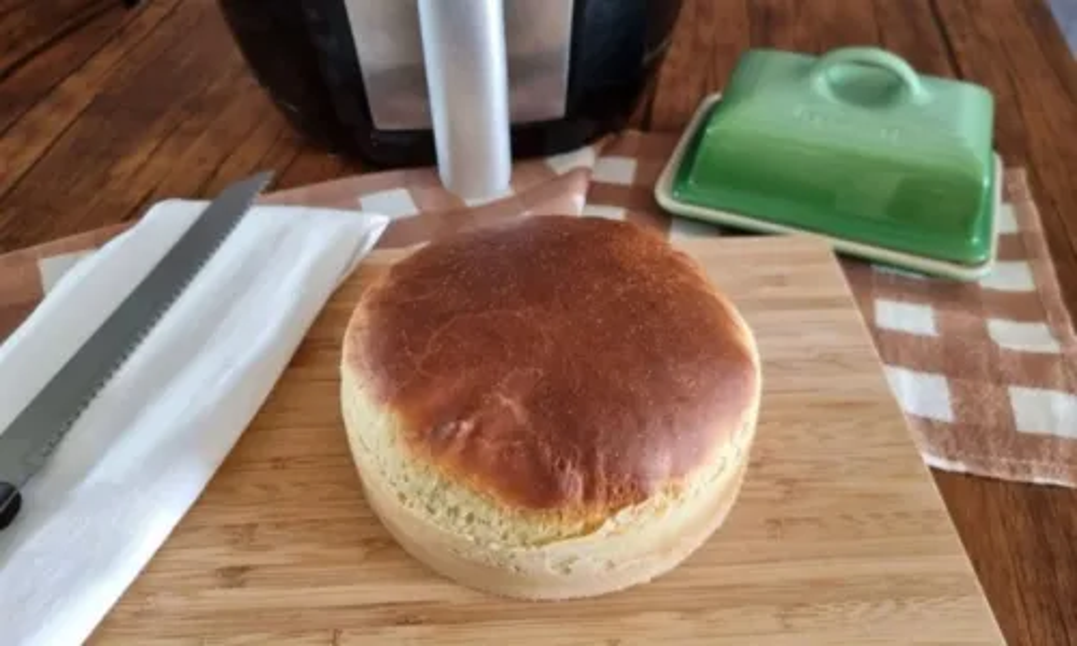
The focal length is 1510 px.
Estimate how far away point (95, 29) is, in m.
0.999
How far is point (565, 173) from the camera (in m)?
0.874
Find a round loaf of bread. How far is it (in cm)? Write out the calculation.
Position in the image: (548, 408)
Edge pixels: (345, 390), (754, 420)
Apparent span = √((754 - 345)² + (420 - 390)²) = 410 px
Physical span ≈ 17.0 cm
Depth = focal length × physical span / apparent span = 1510 × 17.0 / 410 = 62.6 cm
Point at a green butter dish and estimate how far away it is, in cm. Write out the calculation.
Position in the image: (845, 160)
Edge pixels: (686, 130), (1000, 186)
Apparent span = √((1000 - 686)² + (186 - 130)²) = 319 px
Physical span ≈ 17.1 cm
Depth = focal length × physical span / apparent span = 1510 × 17.1 / 319 = 80.9 cm
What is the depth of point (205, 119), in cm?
92.5
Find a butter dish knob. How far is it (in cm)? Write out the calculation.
Position in the image: (871, 61)
Edge pixels: (817, 61), (918, 76)
Apparent span = √((918 - 817)² + (76 - 61)²) = 102 px
Physical span ≈ 5.4 cm
Depth = focal length × physical span / apparent span = 1510 × 5.4 / 102 = 79.9 cm
